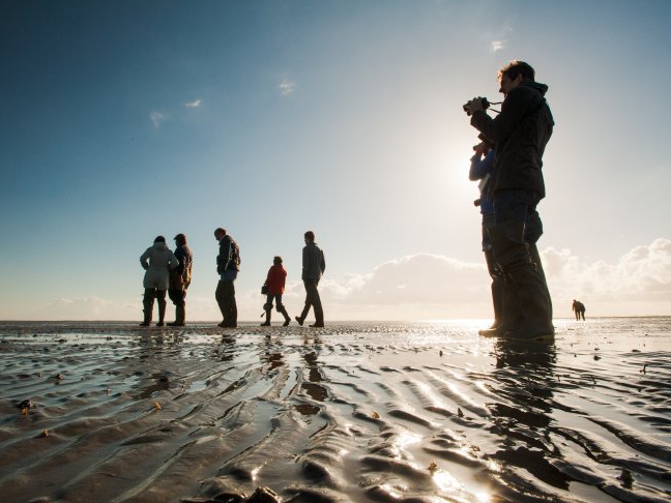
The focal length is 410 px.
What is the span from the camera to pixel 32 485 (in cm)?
100

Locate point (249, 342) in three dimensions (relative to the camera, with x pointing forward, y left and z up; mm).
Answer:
(5589, 1166, -1233)

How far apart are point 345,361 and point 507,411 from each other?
198cm

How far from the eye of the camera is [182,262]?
11.3 meters

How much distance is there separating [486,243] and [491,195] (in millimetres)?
1816

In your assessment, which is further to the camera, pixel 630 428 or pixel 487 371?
pixel 487 371

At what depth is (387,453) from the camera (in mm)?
1195

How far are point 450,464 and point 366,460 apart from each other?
0.23 m

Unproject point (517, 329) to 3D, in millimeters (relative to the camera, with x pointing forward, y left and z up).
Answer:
(4541, -2044, -880)

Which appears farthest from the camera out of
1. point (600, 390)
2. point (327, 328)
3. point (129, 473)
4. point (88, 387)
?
point (327, 328)

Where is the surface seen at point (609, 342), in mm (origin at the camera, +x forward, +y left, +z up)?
(5079, -3463, -1147)

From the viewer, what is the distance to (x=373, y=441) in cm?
133

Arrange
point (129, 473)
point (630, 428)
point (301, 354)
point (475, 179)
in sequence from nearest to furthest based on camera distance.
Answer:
point (129, 473), point (630, 428), point (301, 354), point (475, 179)

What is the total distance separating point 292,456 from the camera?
46.9 inches

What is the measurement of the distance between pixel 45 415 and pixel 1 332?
9.95 meters

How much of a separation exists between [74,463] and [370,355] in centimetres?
303

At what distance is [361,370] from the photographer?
3006 millimetres

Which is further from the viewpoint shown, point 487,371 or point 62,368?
point 62,368

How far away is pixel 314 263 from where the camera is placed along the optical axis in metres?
11.0

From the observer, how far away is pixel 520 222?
4.48m

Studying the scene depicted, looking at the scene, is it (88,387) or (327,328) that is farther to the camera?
(327,328)

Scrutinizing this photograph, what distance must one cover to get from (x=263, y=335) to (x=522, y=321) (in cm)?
420

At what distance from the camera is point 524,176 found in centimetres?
445
